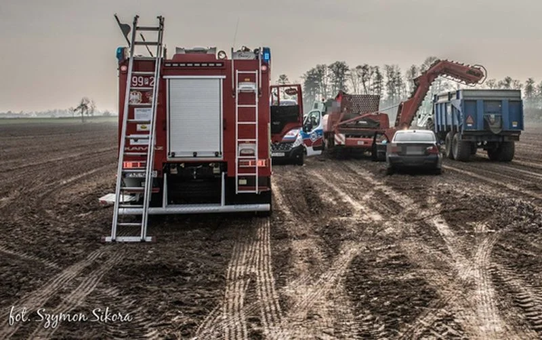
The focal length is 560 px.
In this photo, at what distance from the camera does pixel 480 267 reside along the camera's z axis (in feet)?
21.8

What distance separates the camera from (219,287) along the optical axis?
588 cm

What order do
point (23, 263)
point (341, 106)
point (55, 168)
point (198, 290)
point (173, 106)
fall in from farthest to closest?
point (341, 106) → point (55, 168) → point (173, 106) → point (23, 263) → point (198, 290)

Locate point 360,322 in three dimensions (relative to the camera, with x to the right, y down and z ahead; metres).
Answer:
(0.77, 1.31, 4.81)

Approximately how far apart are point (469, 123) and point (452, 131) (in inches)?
68.1

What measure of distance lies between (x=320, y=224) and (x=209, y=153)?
2.30 meters

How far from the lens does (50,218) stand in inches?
404

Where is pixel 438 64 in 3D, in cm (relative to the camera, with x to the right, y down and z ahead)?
(724, -453, 2412)

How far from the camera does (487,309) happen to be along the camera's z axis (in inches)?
201

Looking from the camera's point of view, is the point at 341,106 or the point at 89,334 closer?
the point at 89,334

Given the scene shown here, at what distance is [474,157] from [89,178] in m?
15.7

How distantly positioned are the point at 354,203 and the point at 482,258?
4.91 metres

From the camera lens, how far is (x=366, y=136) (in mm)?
22938

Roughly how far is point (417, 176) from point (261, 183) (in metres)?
8.03

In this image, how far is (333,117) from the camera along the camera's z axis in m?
24.3

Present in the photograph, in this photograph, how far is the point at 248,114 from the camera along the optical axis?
32.0 feet

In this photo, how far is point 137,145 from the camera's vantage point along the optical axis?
947 centimetres

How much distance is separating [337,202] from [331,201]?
14 cm

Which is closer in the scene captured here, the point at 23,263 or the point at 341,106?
the point at 23,263

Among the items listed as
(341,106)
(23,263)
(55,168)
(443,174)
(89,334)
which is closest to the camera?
(89,334)

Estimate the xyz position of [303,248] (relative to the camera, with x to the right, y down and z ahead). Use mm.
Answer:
(459, 1089, 7809)

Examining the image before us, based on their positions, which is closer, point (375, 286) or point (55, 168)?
point (375, 286)

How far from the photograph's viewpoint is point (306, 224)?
9.58 m
